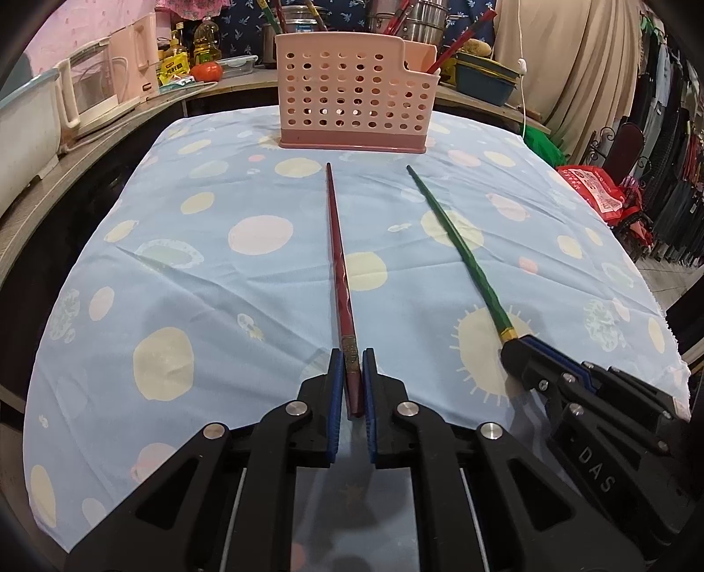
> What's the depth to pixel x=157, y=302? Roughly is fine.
146 millimeters.
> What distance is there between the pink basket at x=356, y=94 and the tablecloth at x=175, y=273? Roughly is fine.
254 millimeters.
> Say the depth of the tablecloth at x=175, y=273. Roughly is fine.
162 millimeters.
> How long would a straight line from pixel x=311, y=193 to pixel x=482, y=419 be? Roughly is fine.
213 millimeters.
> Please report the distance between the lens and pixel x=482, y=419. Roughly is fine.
116 millimeters.
